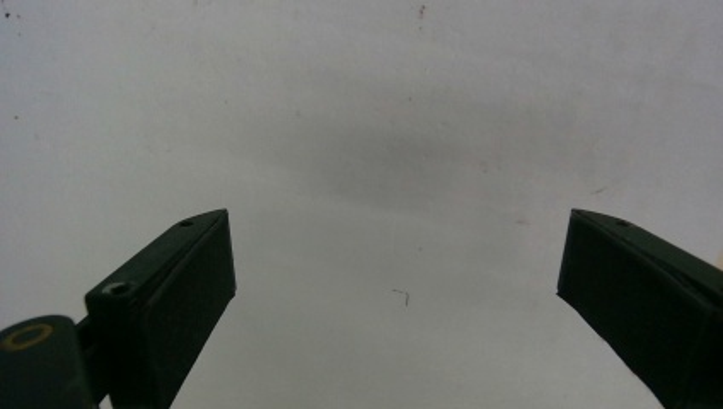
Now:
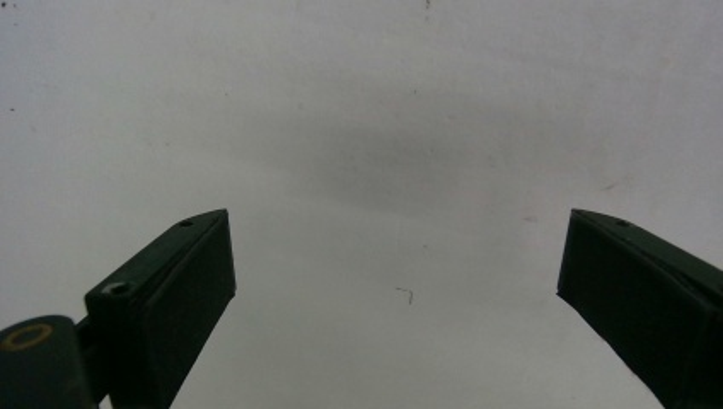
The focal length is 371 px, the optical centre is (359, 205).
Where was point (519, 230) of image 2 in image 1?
[512, 233]
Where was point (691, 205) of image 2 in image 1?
[678, 208]
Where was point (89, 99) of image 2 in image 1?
[92, 106]
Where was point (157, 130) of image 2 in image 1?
[159, 136]
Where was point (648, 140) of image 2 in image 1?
[636, 145]
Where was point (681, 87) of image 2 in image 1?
[666, 94]
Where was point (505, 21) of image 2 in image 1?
[497, 30]
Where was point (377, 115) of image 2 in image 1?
[373, 121]
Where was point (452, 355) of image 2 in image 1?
[448, 355]
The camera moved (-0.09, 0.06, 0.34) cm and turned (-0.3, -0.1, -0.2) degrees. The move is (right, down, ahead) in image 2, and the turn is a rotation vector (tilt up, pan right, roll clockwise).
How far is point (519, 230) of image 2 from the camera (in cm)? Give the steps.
In image 1: (512, 233)
Lens distortion: small
Corrected for the turn = (512, 233) rotated by (0.3, 0.1, 0.2) degrees = (513, 232)
Parallax in x = 513 − 519 = -6 px, too small to triangulate
Depth ≈ 13.2 cm
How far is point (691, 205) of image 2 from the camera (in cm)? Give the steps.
In image 1: (678, 208)
Lens distortion: small
Corrected for the turn = (678, 208) rotated by (0.3, 0.1, 0.2) degrees = (679, 207)
Parallax in x = 679 − 691 = -12 px
Pixels from centre = 679 − 359 = 320 px
Depth = (focal length × move right − pixels from centre × move ahead) / parallax = (371 × (-0.09) − 320 × 0.34) / (-12) = (-33.39 − 108.8) / (-12) = -142.19 / (-12) = 11.8 cm
